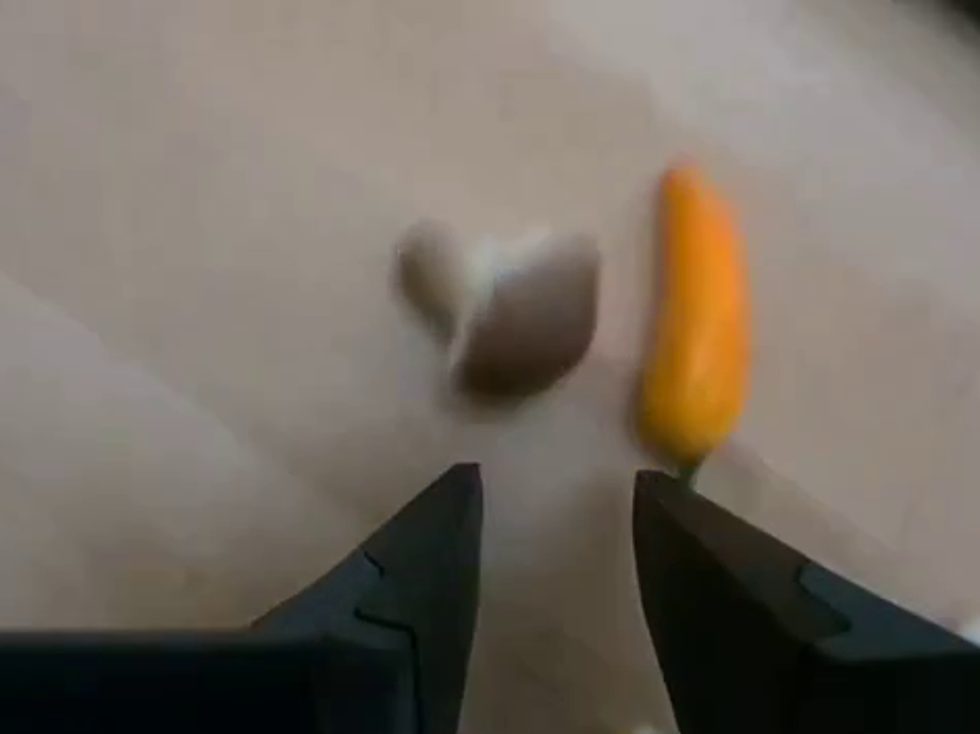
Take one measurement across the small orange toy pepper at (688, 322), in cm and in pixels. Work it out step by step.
Physical size ~ 1.7 cm
Edges: (650, 318), (749, 330)
Size in pixels = sqrt((749 - 650)**2 + (330 - 318)**2) = 100 px
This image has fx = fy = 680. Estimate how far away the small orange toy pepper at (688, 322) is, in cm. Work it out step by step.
Depth = focal length * physical size / size in pixels = 680 * 1.7 / 100 = 11.6 cm
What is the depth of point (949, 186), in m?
0.135
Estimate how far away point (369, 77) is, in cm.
11.7
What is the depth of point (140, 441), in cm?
10.1
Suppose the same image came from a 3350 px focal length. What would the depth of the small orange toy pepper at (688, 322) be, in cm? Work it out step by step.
Depth = focal length * physical size / size in pixels = 3350 * 1.7 / 100 = 57.0 cm
